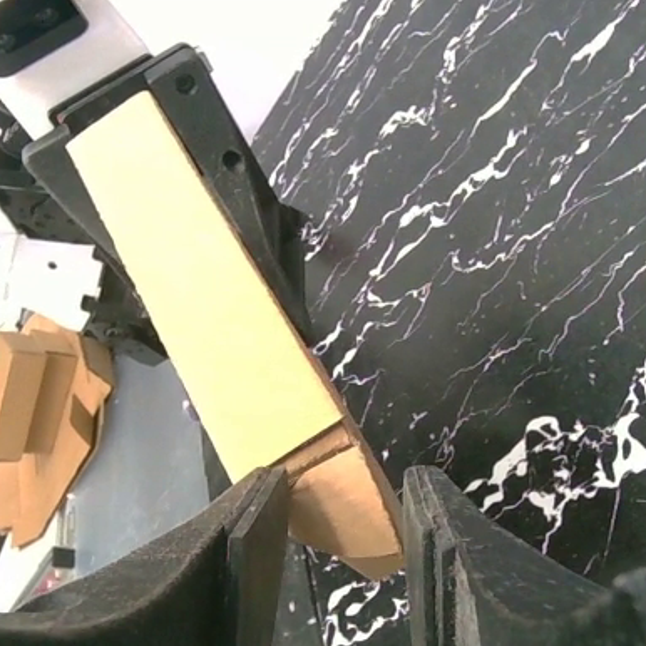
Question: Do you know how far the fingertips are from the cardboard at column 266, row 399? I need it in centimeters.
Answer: 2.7

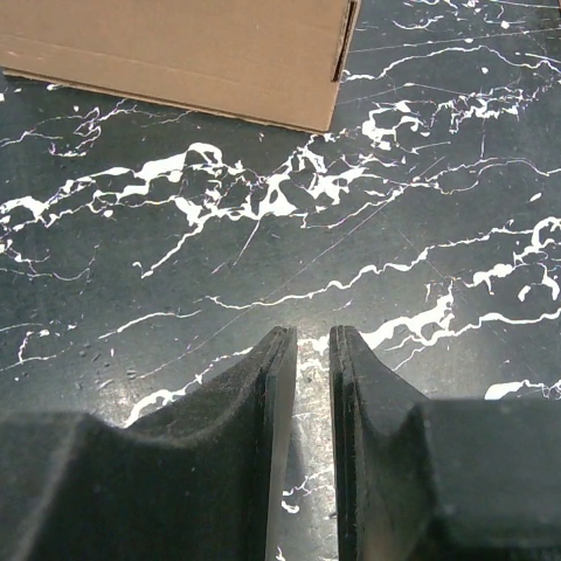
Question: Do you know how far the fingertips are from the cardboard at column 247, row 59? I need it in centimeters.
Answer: 16.9

